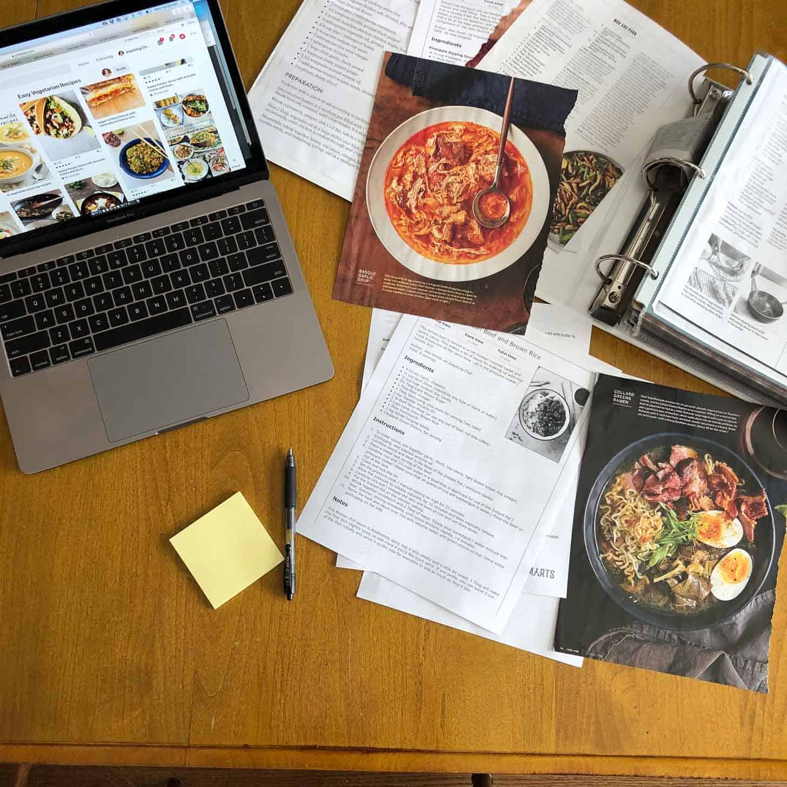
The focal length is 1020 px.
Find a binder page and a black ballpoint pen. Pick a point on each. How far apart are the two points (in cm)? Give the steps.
Binder page: at (452, 464), depth ≈ 94.5 cm
Black ballpoint pen: at (289, 522), depth ≈ 92.0 cm
Difference in the image plane ≈ 15.8 cm
Depth difference = 94.5 - 92.0 = 2.5 cm
Straight-line distance = sqrt(difference in the image plane^2 + depth difference^2) = sqrt(15.8^2 + 2.5^2) = 16.0 cm
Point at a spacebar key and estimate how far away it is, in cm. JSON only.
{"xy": [141, 329], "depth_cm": 93.9}
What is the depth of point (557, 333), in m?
0.966
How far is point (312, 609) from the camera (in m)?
0.917
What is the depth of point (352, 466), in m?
0.944
